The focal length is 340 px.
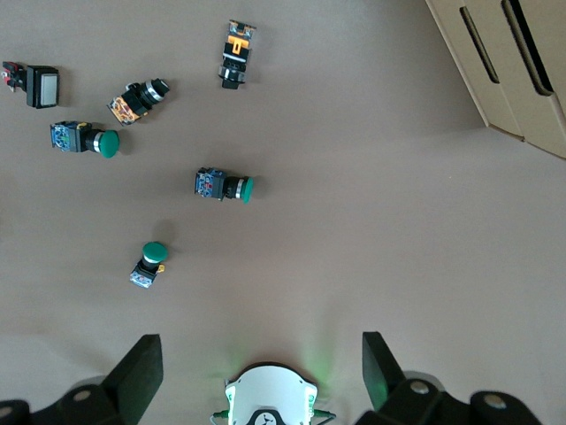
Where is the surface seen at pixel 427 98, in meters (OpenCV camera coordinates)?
(0.187, -0.151, 0.447)

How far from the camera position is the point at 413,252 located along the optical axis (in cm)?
55.2

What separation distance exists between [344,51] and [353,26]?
30 mm

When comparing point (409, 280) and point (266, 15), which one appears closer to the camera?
point (266, 15)

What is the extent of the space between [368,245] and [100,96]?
1.461 feet

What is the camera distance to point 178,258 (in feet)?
1.874

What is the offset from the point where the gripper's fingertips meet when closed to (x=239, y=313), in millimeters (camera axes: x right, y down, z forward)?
(-73, 122, 458)

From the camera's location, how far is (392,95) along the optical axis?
44.6 cm

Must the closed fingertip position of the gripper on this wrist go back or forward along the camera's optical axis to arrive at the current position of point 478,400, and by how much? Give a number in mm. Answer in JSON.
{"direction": "back", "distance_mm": 68}

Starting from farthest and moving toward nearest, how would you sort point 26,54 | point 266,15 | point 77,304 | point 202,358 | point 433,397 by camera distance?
1. point 202,358
2. point 77,304
3. point 26,54
4. point 266,15
5. point 433,397

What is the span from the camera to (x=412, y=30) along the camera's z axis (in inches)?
16.22

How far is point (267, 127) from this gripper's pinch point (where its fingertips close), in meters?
0.354

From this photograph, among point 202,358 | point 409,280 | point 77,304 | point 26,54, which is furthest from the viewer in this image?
point 202,358

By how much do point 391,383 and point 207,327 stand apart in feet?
1.893

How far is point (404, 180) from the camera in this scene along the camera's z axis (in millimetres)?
498

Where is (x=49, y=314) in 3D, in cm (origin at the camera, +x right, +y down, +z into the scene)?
(-44.3, 18.9, 63.7)

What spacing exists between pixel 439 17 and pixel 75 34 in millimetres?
442

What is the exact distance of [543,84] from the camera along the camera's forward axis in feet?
0.944

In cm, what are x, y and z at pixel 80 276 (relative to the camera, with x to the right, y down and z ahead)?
(-35.7, 11.0, 59.4)

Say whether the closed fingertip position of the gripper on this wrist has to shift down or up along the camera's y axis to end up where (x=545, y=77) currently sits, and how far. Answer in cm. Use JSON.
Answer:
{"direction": "up", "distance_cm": 17.2}

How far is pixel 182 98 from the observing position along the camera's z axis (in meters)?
0.456

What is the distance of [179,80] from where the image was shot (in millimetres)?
445

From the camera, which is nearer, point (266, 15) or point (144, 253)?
point (266, 15)

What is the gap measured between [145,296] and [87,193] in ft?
0.676

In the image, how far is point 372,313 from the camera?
61.2 cm

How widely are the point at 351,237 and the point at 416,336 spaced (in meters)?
0.252
